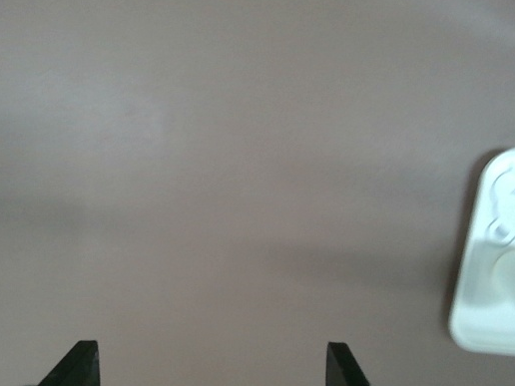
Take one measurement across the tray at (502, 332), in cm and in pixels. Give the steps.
Actual span ≈ 22.4 cm
Edges: (500, 154), (500, 354)
Span in the image = 354 − 154 = 200 px
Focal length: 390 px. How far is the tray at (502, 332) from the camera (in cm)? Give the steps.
Depth = focal length × actual span ÷ span in the image = 390 × 22.4 ÷ 200 = 43.7 cm
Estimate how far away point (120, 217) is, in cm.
42.2
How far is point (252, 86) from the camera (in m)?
0.394
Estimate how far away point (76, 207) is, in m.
0.422
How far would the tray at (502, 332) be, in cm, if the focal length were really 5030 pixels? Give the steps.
Depth = focal length × actual span ÷ span in the image = 5030 × 22.4 ÷ 200 = 563.4 cm
